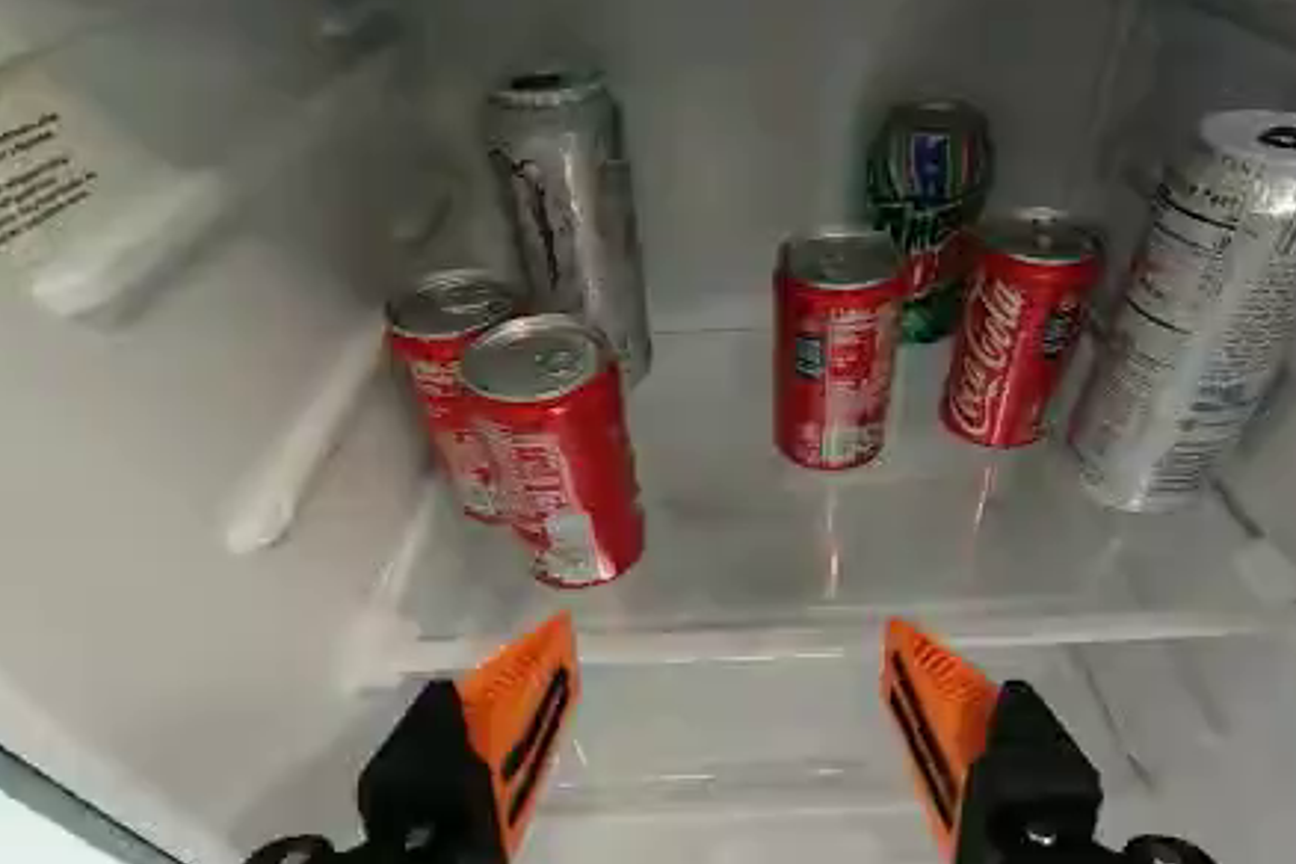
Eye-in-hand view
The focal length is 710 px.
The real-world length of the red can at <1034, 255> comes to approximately 4 inches.
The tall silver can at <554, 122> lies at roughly 12 inches from the camera.
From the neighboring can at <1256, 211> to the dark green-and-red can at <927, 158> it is 7 inches.
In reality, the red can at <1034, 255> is 2 inches wide.
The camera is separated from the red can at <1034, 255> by 12 inches.
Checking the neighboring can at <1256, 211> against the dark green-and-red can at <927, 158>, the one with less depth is the neighboring can.
